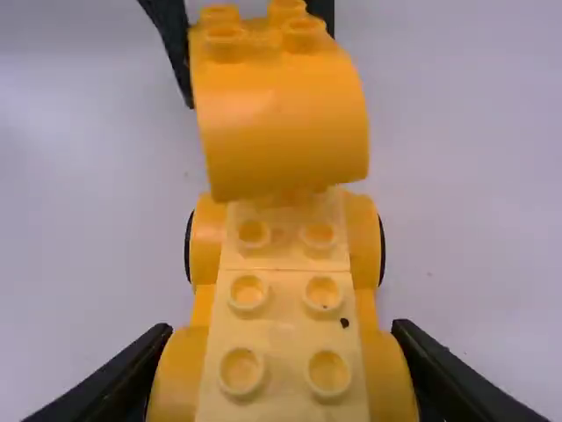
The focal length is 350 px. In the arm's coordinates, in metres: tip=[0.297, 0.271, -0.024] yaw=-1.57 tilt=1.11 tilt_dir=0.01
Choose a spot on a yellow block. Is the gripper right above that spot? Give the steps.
Yellow block: pixel (279, 101)
Spot straight below the gripper: (284, 341)
Offset right in the image ≈ 0.001 m
Offset up in the image ≈ 0.024 m
Image right, in the arm's axes = (cos(yaw), sin(yaw)) = (cos(-1.57), sin(-1.57)) = (0.001, -1.000)
Image up, in the arm's axes = (-sin(yaw), cos(yaw)) = (1.000, 0.001)
Move = offset right × image right + offset up × image up = 0.001 × (0.001, -1.000) + 0.024 × (1.000, 0.001) = (0.024, -0.001) m
Goal = tip + move = (0.297, 0.271) + (0.024, -0.001) = (0.321, 0.270) m
Distance to move = √(0.024² + (-0.001)²) = 0.024 m
Lined up (within 0.02 m)? 0.024 ≥ 0.02, so no
